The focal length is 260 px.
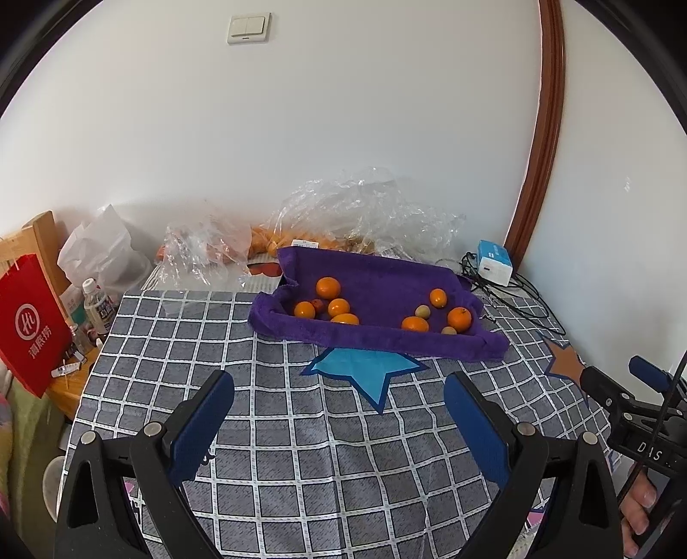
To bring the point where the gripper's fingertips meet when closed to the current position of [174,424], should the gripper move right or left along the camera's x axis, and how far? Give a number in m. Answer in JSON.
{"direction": "left", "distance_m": 0.052}

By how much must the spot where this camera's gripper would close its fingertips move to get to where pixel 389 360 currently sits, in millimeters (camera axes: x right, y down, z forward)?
(70, 52, 224)

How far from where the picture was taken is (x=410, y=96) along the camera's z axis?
1.499ft

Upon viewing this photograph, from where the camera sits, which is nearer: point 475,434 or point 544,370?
point 475,434

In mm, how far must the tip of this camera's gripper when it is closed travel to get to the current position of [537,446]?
98

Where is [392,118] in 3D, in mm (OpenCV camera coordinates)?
(120, -404, 486)

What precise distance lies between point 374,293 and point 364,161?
30.8 cm

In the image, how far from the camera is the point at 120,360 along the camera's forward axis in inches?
10.49

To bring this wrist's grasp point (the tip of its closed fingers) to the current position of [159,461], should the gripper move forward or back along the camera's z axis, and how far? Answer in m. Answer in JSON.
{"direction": "back", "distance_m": 0.082}

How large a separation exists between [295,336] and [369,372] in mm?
111

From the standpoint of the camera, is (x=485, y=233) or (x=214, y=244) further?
(x=485, y=233)

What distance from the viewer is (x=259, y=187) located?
0.542 m

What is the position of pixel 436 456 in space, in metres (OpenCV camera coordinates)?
(0.106, 0.172, 0.239)

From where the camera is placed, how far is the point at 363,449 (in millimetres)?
247

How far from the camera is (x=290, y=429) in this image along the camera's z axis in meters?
0.255

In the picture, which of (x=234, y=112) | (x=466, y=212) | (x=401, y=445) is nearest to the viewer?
(x=401, y=445)

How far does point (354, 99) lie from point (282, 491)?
2.194ft

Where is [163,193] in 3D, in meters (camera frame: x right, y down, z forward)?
(-0.424, -0.253, 0.500)

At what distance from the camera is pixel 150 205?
50.7 cm

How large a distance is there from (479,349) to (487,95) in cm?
62.7

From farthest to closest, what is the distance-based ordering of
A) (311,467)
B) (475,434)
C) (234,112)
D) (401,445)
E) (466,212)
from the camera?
(466,212)
(234,112)
(401,445)
(311,467)
(475,434)

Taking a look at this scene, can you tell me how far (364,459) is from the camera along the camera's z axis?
0.234m

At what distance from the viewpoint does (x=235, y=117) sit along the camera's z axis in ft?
1.443

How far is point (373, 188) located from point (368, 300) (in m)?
0.278

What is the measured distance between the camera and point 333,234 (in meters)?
0.550

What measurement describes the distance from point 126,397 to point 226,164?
49.8 cm
